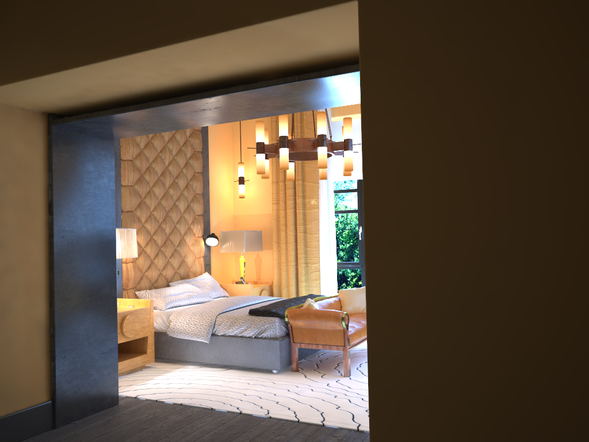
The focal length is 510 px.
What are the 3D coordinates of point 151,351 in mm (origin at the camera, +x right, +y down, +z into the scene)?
(-1456, 1224, 5194)

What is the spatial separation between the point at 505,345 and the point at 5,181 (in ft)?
10.2

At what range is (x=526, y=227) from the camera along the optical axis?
5.69 ft

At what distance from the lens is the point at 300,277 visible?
23.5 feet

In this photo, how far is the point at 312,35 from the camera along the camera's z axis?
2343 millimetres

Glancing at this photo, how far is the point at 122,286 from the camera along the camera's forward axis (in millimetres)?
5721

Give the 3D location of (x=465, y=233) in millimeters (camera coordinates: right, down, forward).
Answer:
(610, 8, 1823)

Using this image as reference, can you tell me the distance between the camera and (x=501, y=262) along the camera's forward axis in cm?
177

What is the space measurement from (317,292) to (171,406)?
11.4 ft

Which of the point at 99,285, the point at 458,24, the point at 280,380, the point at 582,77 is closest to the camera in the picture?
the point at 582,77

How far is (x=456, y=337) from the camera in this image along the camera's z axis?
1833 millimetres

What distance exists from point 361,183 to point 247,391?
3854 mm

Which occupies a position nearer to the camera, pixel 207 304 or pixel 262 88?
pixel 262 88

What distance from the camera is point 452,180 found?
1842mm

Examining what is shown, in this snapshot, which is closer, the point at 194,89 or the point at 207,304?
the point at 194,89

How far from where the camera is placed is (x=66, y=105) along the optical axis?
3.40m

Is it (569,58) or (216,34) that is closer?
(569,58)

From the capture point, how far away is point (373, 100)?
6.48 ft

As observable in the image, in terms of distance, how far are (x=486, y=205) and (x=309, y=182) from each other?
17.9ft

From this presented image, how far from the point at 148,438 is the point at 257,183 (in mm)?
4906

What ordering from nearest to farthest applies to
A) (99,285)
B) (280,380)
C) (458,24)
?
1. (458,24)
2. (99,285)
3. (280,380)

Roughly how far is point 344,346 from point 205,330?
1417 millimetres

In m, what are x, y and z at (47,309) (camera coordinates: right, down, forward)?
(-1.72, 0.54, 3.54)
